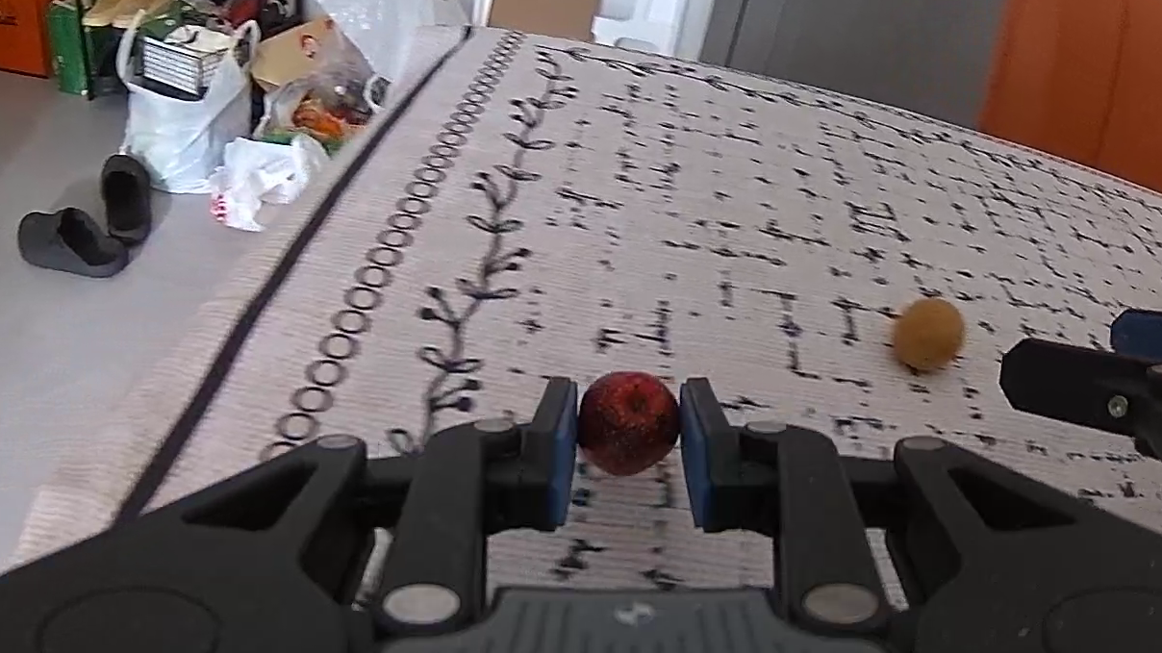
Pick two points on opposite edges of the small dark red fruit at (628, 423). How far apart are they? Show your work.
Physical size ≈ 2.1 cm
Edge pixels: (628, 371), (628, 475)
Size in pixels = 475 − 371 = 104 px
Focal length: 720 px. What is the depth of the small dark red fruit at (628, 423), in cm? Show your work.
Depth = focal length × physical size ÷ size in pixels = 720 × 2.1 ÷ 104 = 14.5 cm
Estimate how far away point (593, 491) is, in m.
0.173
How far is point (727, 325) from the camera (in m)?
0.238
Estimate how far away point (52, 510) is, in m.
0.123
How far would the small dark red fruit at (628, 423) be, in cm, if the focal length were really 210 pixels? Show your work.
Depth = focal length × physical size ÷ size in pixels = 210 × 2.1 ÷ 104 = 4.2 cm
